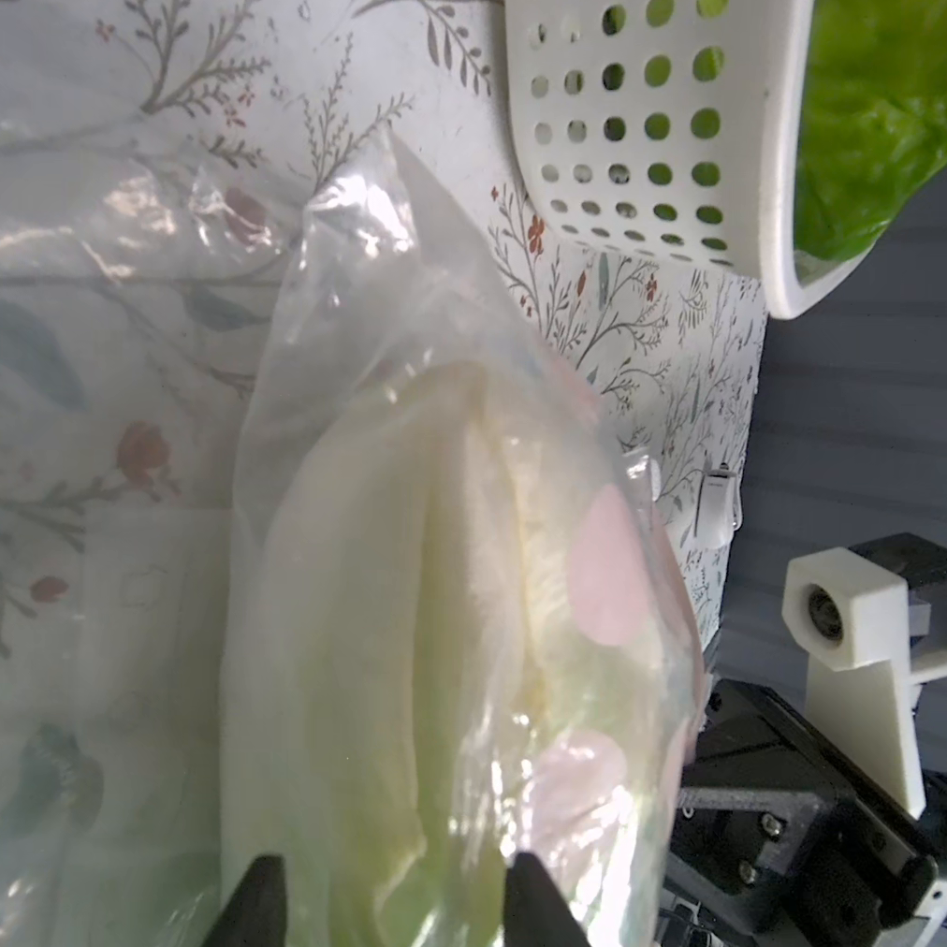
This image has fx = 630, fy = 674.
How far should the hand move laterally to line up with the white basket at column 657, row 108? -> right: 0.068m
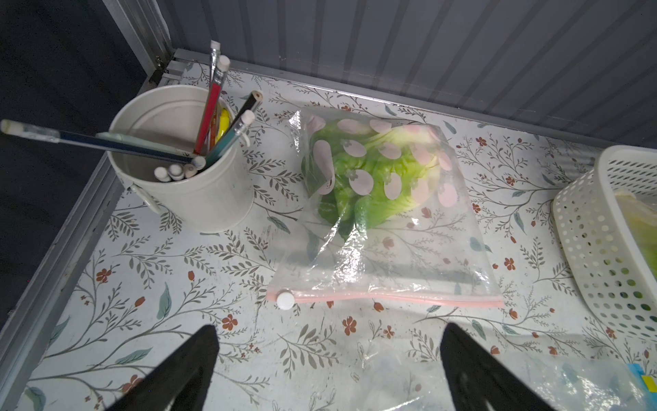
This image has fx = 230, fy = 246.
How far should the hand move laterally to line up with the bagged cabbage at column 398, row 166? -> right: 0.071m
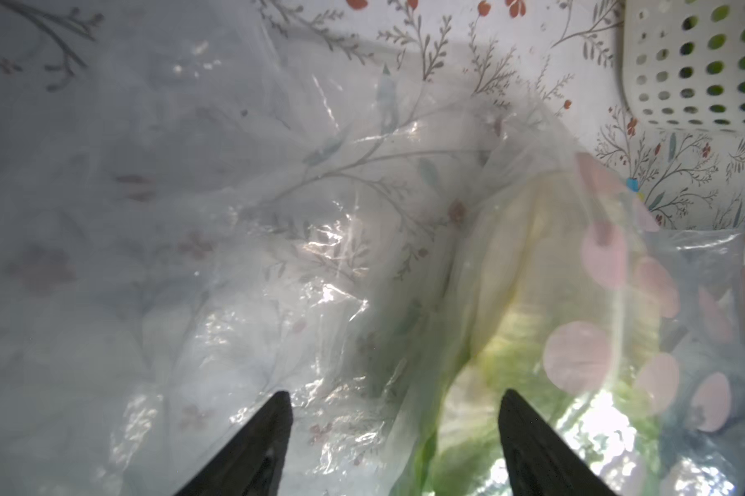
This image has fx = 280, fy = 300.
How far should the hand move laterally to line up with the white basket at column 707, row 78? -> right: 0.171m
